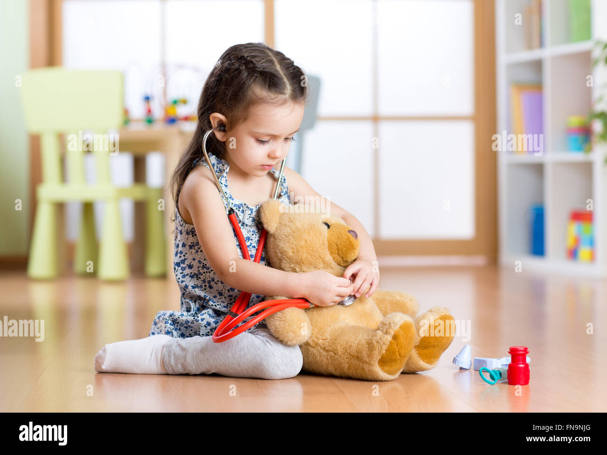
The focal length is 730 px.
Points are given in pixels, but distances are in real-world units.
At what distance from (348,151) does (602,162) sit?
3.84ft

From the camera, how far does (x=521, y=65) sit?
322 centimetres

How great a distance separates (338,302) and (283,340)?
0.37 feet

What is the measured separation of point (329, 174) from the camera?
341 centimetres

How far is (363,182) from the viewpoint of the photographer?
134 inches

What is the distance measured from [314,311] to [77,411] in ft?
1.28

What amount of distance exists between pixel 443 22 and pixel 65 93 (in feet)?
5.77

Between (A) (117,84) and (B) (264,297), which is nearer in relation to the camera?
(B) (264,297)

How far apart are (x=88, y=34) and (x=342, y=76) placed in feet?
3.90

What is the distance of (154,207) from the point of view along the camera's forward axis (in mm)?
2860

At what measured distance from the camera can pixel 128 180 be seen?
3464mm

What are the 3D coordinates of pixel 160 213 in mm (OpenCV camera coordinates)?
(-568, -56, 2880)

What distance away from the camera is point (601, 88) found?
265 cm

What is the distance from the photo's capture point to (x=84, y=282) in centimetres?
259

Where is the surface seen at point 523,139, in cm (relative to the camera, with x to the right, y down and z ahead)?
(96, -39, 317)

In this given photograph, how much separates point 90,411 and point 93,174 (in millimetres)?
2671

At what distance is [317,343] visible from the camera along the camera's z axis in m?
1.15

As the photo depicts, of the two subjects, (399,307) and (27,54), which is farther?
(27,54)

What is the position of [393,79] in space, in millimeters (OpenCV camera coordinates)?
(423, -695, 3415)

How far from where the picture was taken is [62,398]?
3.36ft
